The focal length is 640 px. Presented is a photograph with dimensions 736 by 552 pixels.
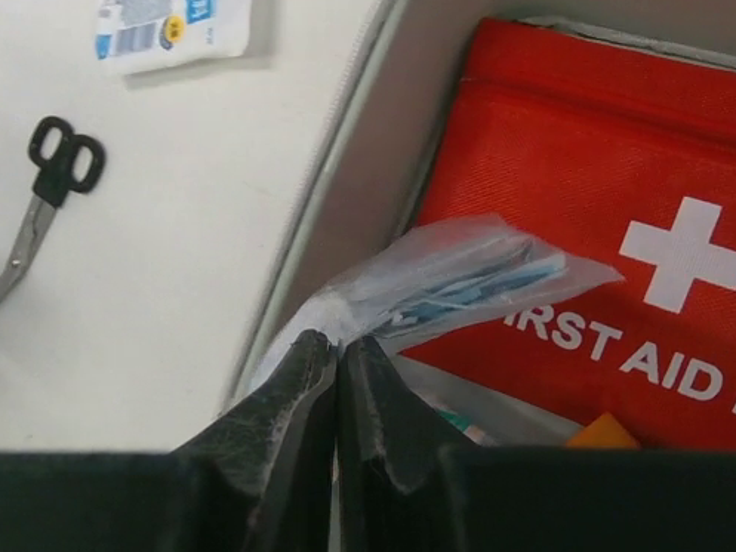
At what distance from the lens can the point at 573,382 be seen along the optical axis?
0.728 feet

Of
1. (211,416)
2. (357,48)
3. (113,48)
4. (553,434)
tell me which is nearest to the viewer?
(357,48)

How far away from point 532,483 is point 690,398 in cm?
19.8

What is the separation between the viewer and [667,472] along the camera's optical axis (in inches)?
1.35

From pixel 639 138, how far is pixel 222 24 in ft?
0.66

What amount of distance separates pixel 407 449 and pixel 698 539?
5.1 cm

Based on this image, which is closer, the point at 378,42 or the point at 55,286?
the point at 378,42

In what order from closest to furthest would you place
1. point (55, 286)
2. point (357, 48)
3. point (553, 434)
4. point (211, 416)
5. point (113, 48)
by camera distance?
point (357, 48) → point (553, 434) → point (211, 416) → point (113, 48) → point (55, 286)

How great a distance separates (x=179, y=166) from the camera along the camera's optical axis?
0.34m

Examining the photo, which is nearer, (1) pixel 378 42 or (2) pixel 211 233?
(1) pixel 378 42

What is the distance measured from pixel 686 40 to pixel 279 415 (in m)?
0.21

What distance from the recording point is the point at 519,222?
229 millimetres

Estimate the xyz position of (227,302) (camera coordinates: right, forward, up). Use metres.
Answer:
(-0.071, 0.317, -0.013)

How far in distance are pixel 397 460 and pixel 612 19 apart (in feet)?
0.69

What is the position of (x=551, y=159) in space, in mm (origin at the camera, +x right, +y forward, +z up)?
(64, 225, 41)

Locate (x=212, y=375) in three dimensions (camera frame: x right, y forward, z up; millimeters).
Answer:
(-78, 318, -50)

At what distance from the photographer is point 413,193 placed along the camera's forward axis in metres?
0.26

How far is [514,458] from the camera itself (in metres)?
0.03

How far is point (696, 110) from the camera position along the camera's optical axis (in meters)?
0.21

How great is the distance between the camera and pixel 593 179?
218 millimetres

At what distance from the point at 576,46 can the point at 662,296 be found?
0.301 ft

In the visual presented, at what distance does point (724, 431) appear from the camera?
0.20 m

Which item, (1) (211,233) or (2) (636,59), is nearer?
(2) (636,59)
